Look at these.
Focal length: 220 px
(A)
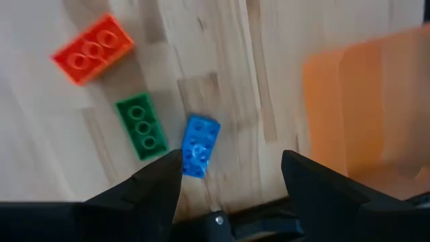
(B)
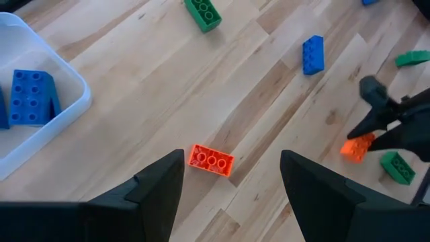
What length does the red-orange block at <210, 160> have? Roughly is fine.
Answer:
0.07 m end to end.
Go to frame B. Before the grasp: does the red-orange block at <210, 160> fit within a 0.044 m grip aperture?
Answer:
Yes
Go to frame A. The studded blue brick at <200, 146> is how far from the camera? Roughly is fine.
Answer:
The studded blue brick at <200, 146> sits about 0.23 m away.
